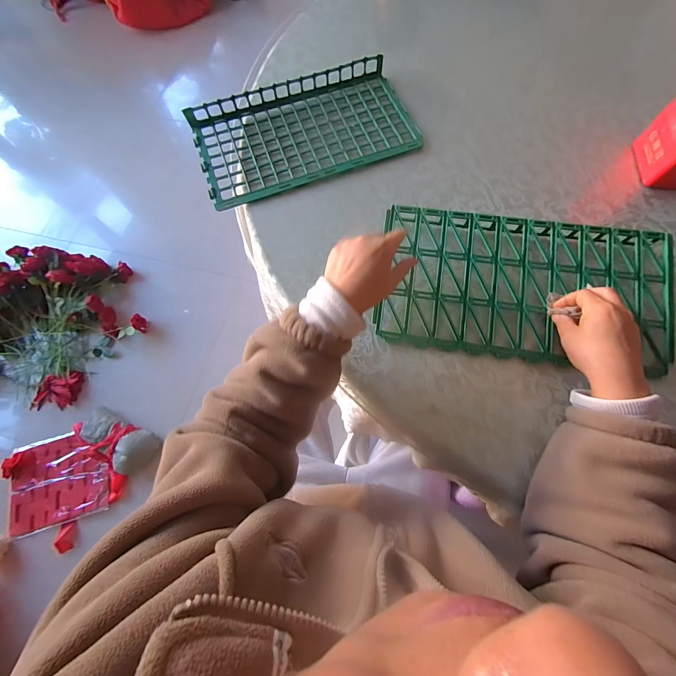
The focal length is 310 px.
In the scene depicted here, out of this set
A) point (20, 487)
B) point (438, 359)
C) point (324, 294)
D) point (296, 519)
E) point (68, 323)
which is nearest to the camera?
point (296, 519)

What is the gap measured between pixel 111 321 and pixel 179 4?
1756mm

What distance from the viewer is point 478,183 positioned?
48.3cm

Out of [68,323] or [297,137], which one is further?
[68,323]

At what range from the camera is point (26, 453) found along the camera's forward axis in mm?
1076

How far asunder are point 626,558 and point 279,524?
0.30 m

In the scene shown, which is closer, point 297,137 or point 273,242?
point 273,242

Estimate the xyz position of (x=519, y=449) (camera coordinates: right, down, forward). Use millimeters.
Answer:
(221, 135, 377)

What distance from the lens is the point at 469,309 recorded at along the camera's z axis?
0.41 meters

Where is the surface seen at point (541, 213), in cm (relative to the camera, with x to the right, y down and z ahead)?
(31.2, -19.1, 46.5)

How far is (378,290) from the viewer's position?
340 millimetres

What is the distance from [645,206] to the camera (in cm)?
45.9

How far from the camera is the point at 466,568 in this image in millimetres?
252

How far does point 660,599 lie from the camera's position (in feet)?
0.81

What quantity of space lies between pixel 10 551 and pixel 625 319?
61.69 inches

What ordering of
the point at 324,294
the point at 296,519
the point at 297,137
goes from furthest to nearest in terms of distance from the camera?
1. the point at 297,137
2. the point at 324,294
3. the point at 296,519

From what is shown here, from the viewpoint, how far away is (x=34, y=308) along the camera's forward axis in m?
1.21

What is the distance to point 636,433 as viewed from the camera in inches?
11.23

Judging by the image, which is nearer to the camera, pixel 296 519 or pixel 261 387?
pixel 296 519

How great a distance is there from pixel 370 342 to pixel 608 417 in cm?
26.2

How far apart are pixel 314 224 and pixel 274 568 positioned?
1.366 feet

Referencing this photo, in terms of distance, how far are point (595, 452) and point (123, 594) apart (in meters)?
0.39

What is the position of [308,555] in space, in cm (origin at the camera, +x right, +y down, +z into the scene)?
(-2.2, 16.7, 24.3)
